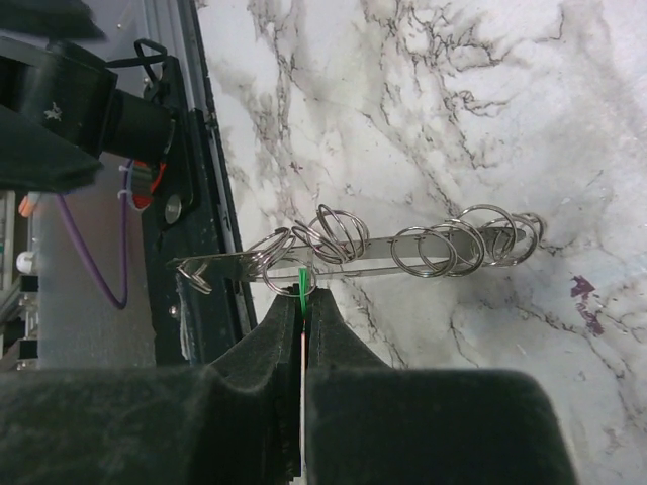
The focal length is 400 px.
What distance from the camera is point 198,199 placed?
379 mm

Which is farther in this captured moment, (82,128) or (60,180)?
(82,128)

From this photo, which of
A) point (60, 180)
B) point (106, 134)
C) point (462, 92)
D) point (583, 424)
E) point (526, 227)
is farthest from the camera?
point (106, 134)

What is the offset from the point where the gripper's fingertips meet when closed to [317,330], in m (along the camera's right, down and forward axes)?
(0.004, 0.002, -0.051)

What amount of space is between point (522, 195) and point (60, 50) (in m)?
0.349

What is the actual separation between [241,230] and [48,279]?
524 mm

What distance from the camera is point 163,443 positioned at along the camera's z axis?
29mm

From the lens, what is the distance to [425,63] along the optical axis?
0.234m

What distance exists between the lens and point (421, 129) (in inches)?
9.08

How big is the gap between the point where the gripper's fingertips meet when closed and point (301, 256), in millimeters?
16

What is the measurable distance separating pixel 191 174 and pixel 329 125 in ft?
0.555

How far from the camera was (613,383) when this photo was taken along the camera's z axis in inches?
6.22

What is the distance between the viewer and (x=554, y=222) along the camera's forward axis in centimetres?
17.9

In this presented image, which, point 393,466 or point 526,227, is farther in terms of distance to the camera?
point 526,227

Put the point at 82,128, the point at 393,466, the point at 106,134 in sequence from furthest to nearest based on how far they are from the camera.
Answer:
1. the point at 106,134
2. the point at 82,128
3. the point at 393,466

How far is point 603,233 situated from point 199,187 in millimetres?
326

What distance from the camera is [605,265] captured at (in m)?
0.165

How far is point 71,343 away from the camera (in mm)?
556

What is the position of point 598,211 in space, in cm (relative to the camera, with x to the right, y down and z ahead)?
(11.7, -1.5, 16.8)

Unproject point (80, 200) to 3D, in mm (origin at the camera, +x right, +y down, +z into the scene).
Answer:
(-376, -68, 599)

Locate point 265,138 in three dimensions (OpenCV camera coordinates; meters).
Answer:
(-0.050, -0.088, 0.326)

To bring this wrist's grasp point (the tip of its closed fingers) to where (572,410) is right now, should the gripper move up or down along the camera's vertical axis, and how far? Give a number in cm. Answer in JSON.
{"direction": "down", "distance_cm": 5.1}

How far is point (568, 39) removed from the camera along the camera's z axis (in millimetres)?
184

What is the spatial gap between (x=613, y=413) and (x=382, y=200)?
15.1 centimetres

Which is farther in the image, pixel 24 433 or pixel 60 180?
pixel 60 180

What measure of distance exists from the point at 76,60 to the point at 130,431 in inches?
14.85

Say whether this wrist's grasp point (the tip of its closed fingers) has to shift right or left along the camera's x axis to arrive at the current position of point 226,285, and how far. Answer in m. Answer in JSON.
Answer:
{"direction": "left", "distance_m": 0.080}
